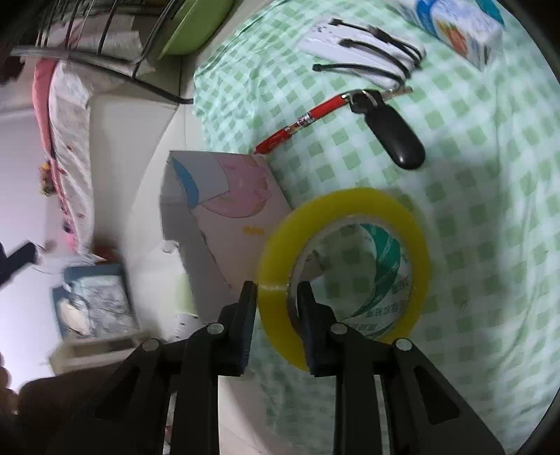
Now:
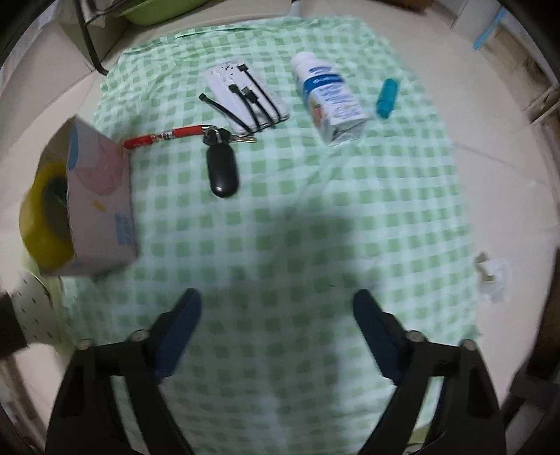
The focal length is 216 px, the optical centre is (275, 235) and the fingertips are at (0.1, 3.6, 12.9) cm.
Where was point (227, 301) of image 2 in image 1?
[446, 300]
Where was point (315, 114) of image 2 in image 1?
[453, 37]
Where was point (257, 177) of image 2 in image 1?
[439, 133]
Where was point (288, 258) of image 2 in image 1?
[506, 228]
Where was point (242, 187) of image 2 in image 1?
[429, 150]
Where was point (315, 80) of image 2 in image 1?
[423, 0]
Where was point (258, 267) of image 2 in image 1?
[478, 247]
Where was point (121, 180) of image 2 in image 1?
[270, 190]
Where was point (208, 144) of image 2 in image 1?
[361, 113]
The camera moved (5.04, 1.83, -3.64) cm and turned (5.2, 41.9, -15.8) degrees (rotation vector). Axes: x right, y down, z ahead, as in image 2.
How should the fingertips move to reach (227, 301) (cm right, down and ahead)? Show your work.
In image 1: (446, 300)
Lens distortion: too large to triangulate
Depth ≈ 20.6 cm
Right of the camera ≈ -4.8 cm
Down from the camera ≈ 6.7 cm
From the fingertips = (right, down, depth) - fingertips = (-4.8, 6.7, 20.6) - (0.1, 3.6, 12.9) = (-4.9, 3.1, 7.7) cm
Is that point where the fingertips would close? no
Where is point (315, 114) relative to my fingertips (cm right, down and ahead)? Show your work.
In image 1: (453, 37)
Lens distortion: too large to triangulate
Depth ≈ 20.8 cm
Right of the camera ≈ 4.5 cm
Down from the camera ≈ -13.4 cm
From the fingertips = (right, down, depth) - fingertips = (4.5, -13.4, 20.8) - (0.1, 3.6, 12.9) = (4.4, -17.0, 7.9) cm
Is that point where the fingertips would close? no
